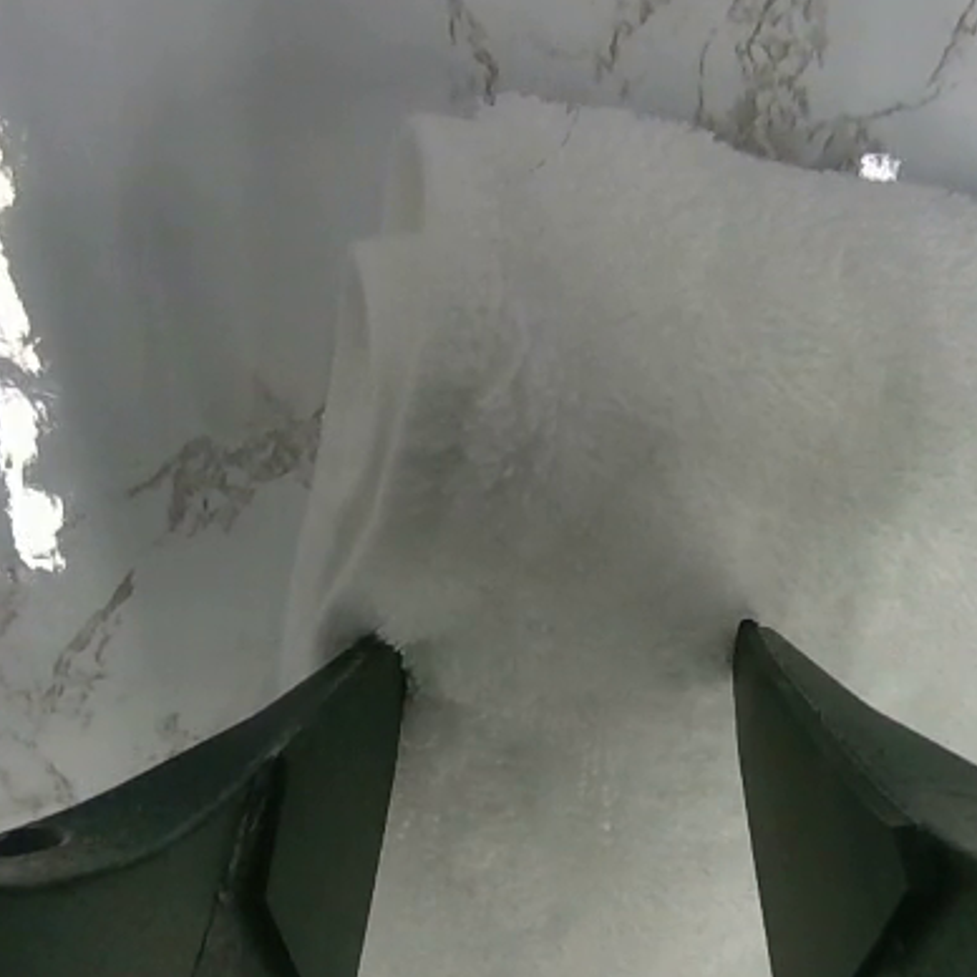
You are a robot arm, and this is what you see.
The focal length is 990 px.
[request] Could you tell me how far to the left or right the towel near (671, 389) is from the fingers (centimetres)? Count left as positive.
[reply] -1.6
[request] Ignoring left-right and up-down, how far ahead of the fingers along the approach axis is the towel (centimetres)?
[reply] 2.5
